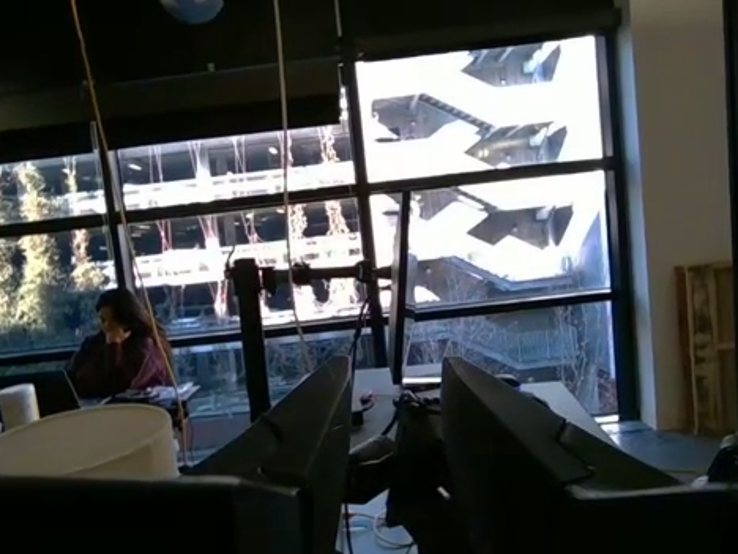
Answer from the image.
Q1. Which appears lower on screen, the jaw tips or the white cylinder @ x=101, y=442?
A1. the white cylinder @ x=101, y=442

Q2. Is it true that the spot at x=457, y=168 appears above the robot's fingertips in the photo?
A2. yes

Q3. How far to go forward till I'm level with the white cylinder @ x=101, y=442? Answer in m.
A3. 0.287 meters

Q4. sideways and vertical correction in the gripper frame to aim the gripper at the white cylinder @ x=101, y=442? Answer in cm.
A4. 23.4 centimeters to the left; 23.2 centimeters down

